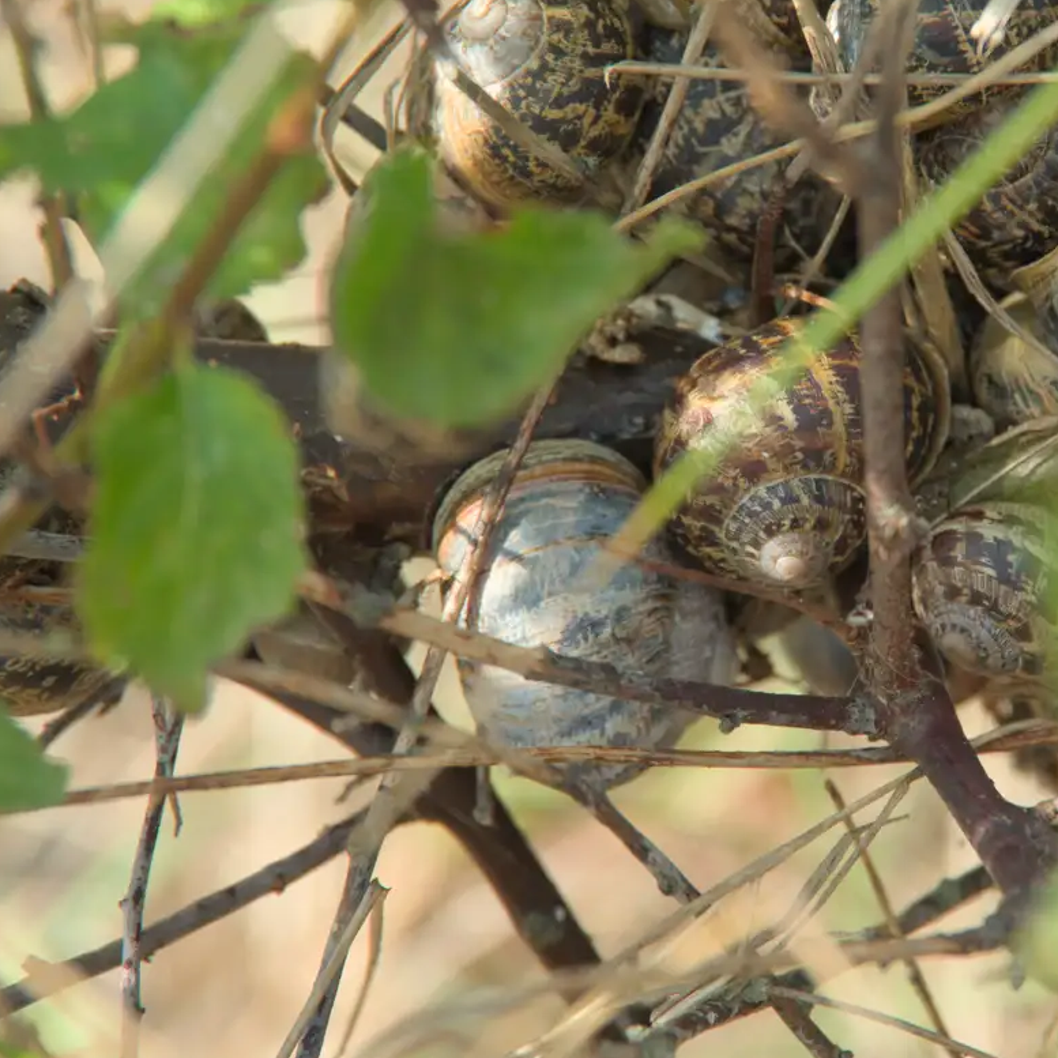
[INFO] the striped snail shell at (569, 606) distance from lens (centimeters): 21
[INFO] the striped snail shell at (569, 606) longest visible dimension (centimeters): 3
